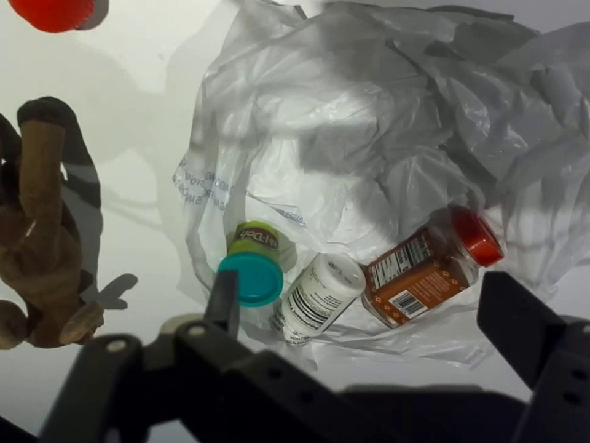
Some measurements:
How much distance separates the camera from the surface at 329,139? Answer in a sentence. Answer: The camera is 322 millimetres from the surface at 329,139.
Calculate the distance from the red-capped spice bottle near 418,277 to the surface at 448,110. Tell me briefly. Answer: Best guess: 123 millimetres.
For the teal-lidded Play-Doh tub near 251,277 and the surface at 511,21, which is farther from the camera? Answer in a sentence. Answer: The more distant is the teal-lidded Play-Doh tub near 251,277.
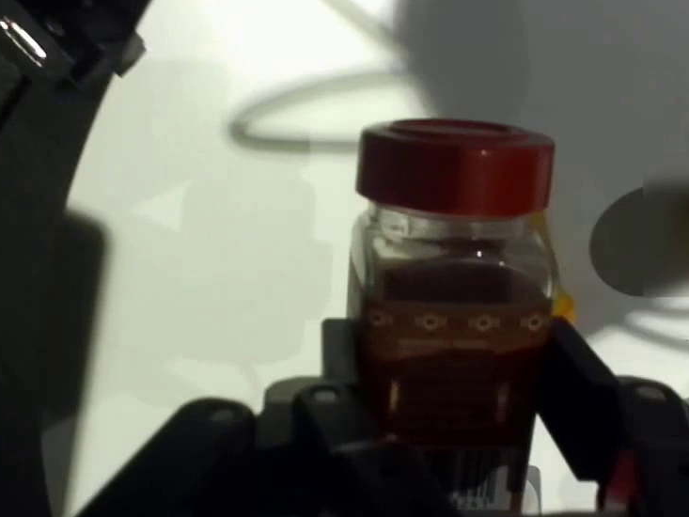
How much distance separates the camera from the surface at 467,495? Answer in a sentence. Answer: The camera is 159 millimetres from the surface at 467,495.
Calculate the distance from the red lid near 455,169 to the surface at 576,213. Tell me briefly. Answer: Best guess: 181 millimetres.
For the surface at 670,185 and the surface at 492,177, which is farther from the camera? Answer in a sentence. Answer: The more distant is the surface at 670,185.
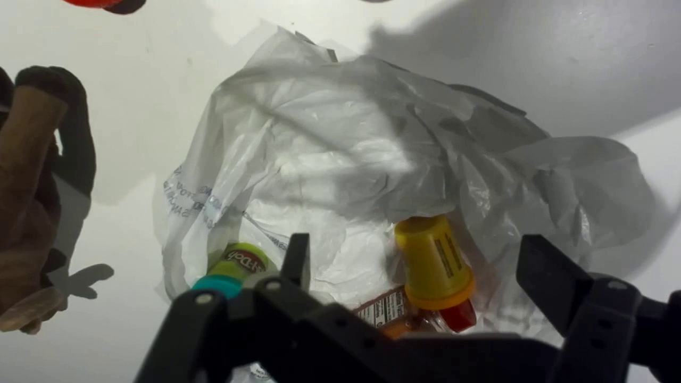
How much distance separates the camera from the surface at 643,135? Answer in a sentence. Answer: The camera is 251 millimetres from the surface at 643,135.
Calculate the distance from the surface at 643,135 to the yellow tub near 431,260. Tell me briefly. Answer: Best guess: 157 millimetres.
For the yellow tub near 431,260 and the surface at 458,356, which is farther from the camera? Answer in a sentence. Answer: The more distant is the yellow tub near 431,260.
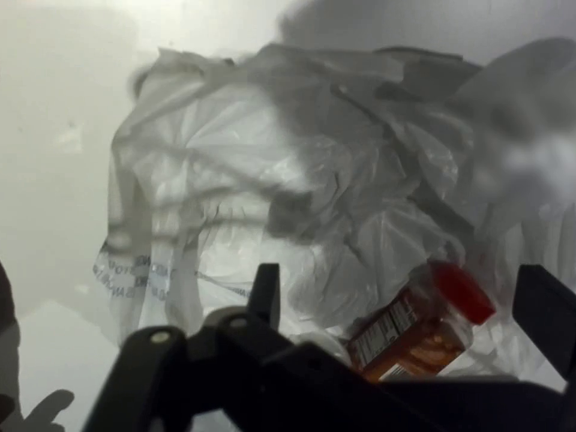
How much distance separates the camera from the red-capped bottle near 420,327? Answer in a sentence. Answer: The camera is 276 millimetres from the red-capped bottle near 420,327.
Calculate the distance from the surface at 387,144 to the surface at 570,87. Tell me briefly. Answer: Best guess: 95 millimetres.
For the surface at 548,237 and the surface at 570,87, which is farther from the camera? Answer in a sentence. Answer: The more distant is the surface at 548,237.
